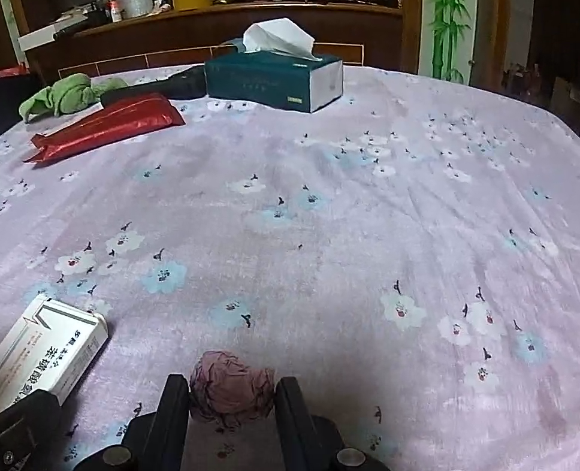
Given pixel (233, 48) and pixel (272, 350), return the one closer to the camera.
pixel (272, 350)

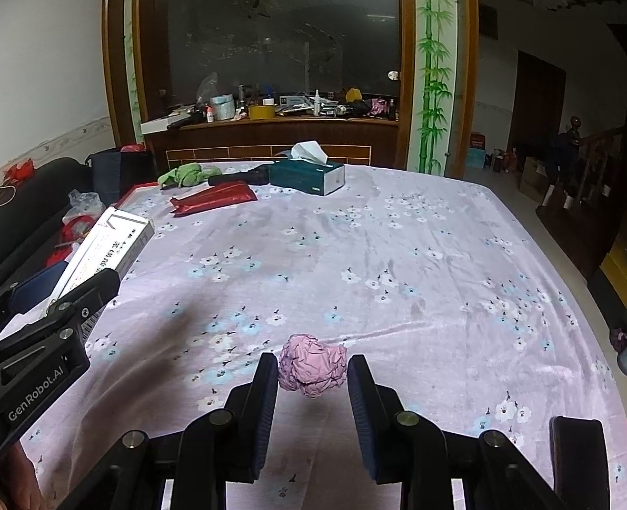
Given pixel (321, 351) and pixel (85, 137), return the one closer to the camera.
pixel (321, 351)

